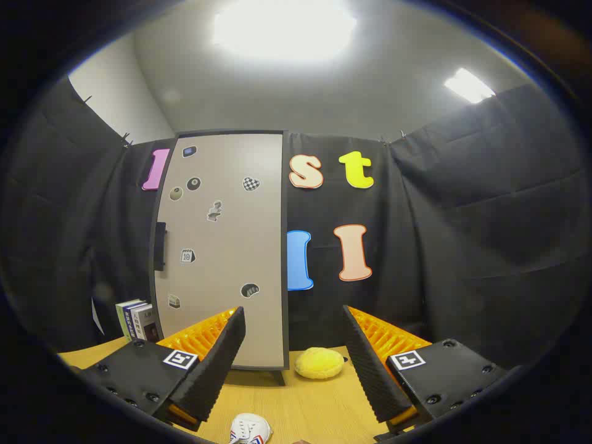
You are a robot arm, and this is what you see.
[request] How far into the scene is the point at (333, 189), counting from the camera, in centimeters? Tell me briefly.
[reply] The point at (333, 189) sits 97.0 cm from the camera.
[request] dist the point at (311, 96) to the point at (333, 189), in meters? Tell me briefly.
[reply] The estimated distance from the point at (333, 189) to the point at (311, 96) is 1.482 m.
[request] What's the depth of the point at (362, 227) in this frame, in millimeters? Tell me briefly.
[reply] The z-distance from the camera to the point at (362, 227) is 931 mm.
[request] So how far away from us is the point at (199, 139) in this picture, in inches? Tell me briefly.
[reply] The depth of the point at (199, 139) is 21.4 in.
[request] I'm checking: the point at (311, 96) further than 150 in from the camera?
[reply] nope
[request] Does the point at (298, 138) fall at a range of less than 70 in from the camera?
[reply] yep
